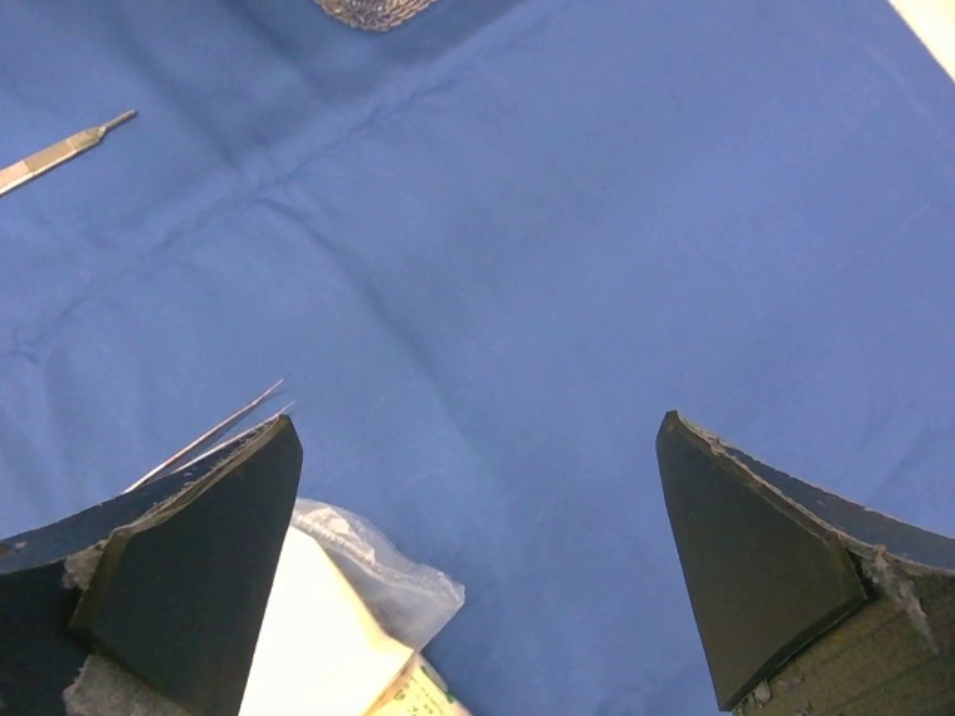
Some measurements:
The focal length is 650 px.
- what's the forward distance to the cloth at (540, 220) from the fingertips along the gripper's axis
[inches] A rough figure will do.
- About 8 inches, forward only.
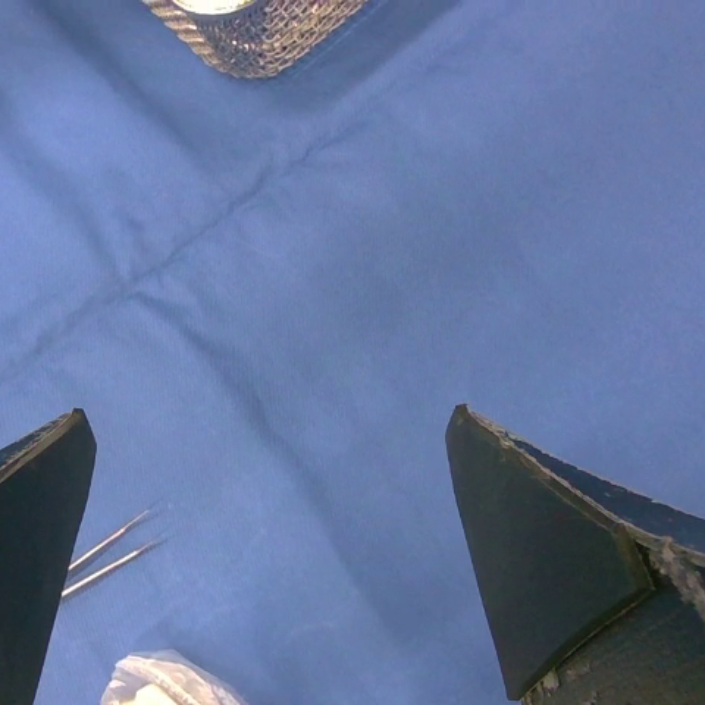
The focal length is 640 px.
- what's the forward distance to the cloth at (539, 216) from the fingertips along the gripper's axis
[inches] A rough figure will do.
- About 5 inches, forward only.
